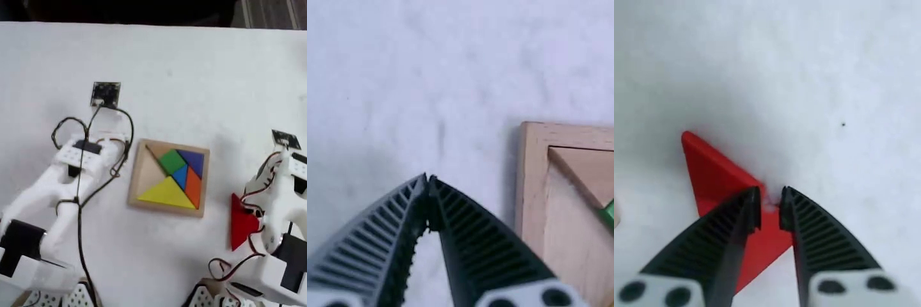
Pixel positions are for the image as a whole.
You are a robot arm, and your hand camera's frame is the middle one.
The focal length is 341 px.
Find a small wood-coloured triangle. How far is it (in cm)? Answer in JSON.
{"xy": [599, 171], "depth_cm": 14.1}
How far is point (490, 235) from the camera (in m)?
0.094
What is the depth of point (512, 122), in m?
0.149
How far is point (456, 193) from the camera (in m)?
0.111
